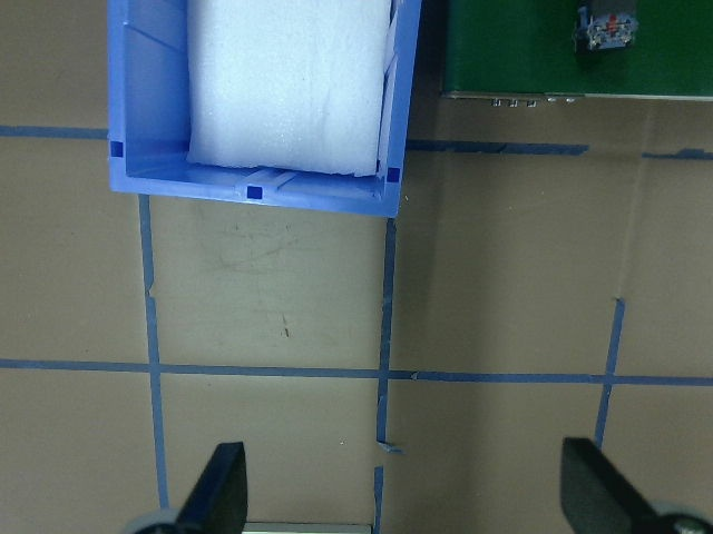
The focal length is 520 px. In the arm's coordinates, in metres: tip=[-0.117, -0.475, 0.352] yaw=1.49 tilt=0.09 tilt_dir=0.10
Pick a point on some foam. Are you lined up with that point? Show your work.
Foam: pixel (285, 71)
Spot straight below the gripper: (368, 254)
Error right in the image ≈ -0.068 m
Error up in the image ≈ 0.167 m
Image right, in the arm's axes = (cos(yaw), sin(yaw)) = (cos(1.49), sin(1.49)) = (0.081, 0.997)
Image up, in the arm's axes = (-sin(yaw), cos(yaw)) = (-0.997, 0.081)
Move = error right × image right + error up × image up = -0.068 × (0.081, 0.997) + 0.167 × (-0.997, 0.081) = (-0.172, -0.054) m
New position = tip + move = (-0.117, -0.475) + (-0.172, -0.054) = (-0.289, -0.529) m
Distance to move = √((-0.172)² + (-0.054)²) = 0.180 m
Lined up (within 0.02 m)? 0.180 ≥ 0.02, so no
